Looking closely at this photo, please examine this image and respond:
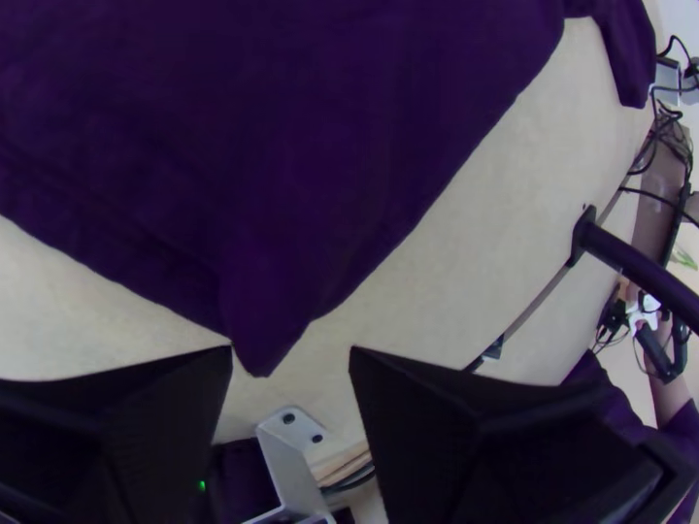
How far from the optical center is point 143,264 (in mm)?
103

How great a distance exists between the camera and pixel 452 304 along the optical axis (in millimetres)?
204

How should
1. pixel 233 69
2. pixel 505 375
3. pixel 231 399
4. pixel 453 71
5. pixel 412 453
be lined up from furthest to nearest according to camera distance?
pixel 505 375
pixel 231 399
pixel 453 71
pixel 233 69
pixel 412 453

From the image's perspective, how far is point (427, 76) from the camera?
124 mm

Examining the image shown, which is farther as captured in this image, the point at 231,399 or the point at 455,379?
the point at 231,399

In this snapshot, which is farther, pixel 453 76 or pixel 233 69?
pixel 453 76

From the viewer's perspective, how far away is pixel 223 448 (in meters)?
0.17

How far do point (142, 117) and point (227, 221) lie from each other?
0.05 m

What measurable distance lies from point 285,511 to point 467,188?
0.19 meters

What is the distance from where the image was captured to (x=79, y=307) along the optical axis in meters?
0.10

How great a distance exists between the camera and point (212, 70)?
0.279 feet

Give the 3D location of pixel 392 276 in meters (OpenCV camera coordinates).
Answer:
(0.022, 0.007, 0.167)

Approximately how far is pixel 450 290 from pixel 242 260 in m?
0.13

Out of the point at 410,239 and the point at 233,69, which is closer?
the point at 233,69

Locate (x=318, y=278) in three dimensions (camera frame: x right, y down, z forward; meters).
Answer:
(-0.012, 0.007, 0.135)

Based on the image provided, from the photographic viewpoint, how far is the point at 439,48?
0.12 m

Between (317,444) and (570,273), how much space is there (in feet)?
0.96

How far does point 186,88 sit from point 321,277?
0.09 meters

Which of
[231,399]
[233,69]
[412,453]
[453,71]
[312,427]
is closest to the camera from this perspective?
[412,453]

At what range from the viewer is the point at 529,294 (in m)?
0.26

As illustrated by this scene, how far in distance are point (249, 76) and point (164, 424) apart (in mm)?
101

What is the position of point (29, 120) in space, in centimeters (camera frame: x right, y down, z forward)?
(-9.5, -4.6, 6.0)

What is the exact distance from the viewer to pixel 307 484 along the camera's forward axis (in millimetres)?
172
